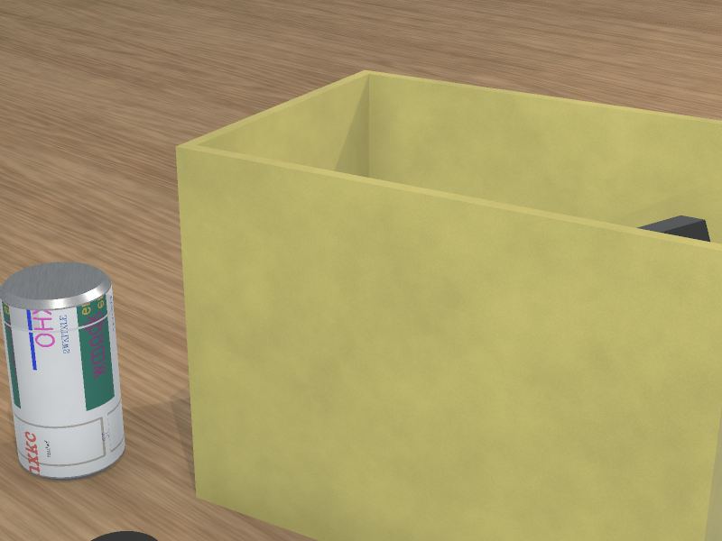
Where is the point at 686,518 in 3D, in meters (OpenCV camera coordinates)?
(0.151, 0.116, 0.575)

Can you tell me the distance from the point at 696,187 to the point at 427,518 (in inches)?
9.82

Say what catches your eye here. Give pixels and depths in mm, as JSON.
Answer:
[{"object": "can", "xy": [63, 369], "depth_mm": 727}]

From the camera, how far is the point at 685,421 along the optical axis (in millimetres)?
558

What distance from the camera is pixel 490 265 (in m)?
0.583

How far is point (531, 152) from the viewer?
76.7 centimetres

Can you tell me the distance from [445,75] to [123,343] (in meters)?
0.894

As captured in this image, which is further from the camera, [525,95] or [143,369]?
[143,369]

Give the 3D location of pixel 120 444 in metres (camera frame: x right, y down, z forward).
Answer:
(-0.151, 0.110, 0.776)

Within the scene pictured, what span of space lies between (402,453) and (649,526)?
0.439 ft

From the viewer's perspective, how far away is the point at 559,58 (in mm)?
1810

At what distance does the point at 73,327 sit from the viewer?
0.719m

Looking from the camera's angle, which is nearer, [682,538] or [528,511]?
[682,538]

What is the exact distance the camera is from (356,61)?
70.33 inches

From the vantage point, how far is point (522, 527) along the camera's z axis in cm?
62.6

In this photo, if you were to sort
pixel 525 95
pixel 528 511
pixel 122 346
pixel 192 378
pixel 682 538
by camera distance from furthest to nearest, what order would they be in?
pixel 122 346
pixel 525 95
pixel 192 378
pixel 528 511
pixel 682 538

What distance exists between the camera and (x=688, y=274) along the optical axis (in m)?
0.534

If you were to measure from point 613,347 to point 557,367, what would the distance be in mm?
31
